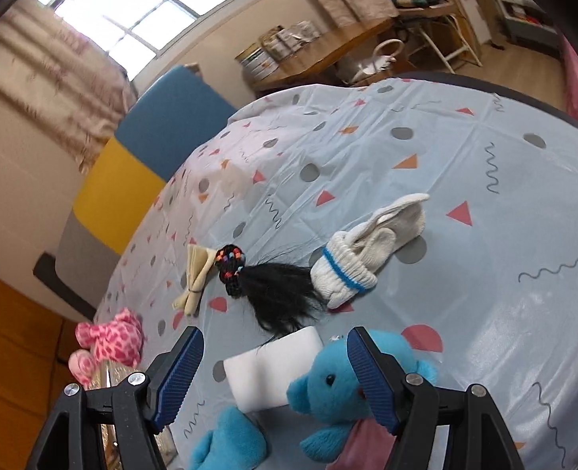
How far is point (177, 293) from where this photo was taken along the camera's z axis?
0.396 metres

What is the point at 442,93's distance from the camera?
26.8 centimetres

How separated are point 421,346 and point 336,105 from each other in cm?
44.1

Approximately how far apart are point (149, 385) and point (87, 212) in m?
1.058

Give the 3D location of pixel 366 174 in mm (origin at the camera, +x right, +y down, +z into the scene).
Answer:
(93, -73, 276)

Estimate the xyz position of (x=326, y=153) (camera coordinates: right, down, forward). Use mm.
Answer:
(55, -120, 341)

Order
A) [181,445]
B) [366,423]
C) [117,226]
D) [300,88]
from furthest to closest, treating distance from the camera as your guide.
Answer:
[117,226] → [300,88] → [181,445] → [366,423]

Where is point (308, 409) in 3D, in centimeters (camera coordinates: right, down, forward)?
(1.5, 11.3, 12.9)

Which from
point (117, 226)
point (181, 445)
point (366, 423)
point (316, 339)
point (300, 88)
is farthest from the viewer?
point (117, 226)

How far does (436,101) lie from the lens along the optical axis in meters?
0.268

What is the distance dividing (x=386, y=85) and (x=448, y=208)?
29.9 cm

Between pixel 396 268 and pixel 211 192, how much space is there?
37.4cm

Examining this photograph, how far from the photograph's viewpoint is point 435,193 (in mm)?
209

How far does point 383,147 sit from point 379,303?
0.201 metres

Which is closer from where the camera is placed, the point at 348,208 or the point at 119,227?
the point at 348,208

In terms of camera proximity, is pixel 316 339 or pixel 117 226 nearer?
pixel 316 339

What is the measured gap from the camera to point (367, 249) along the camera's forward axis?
0.593 feet

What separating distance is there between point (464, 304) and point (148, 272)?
656 mm

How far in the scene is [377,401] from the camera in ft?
0.226

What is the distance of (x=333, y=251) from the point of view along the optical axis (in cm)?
19.2

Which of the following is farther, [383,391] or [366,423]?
[366,423]

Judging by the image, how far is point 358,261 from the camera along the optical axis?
0.181 m

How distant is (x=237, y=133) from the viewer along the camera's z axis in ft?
1.797
